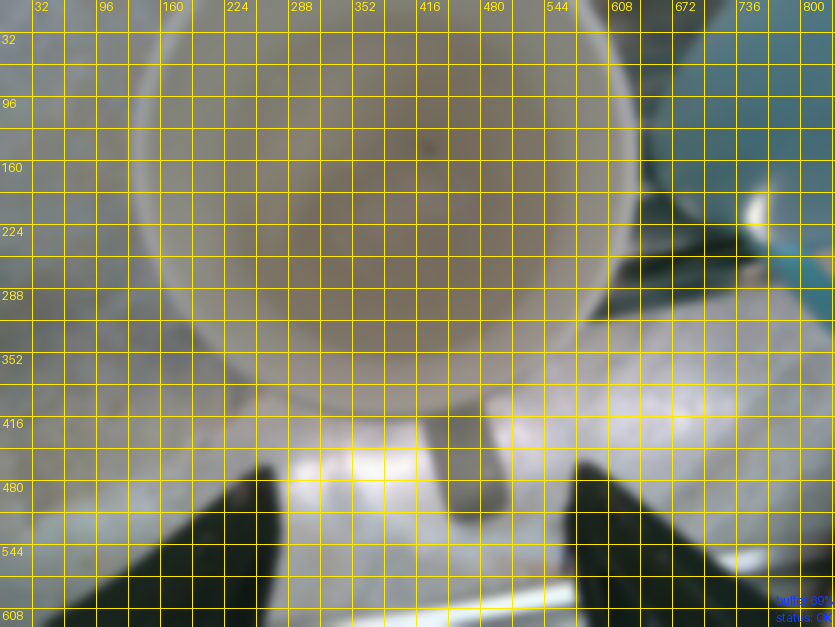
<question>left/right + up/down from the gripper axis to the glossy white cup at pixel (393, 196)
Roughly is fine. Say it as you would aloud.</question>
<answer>one centimetre left, then three centimetres up</answer>
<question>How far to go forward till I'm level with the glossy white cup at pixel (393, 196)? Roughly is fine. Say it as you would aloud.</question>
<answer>ten centimetres</answer>
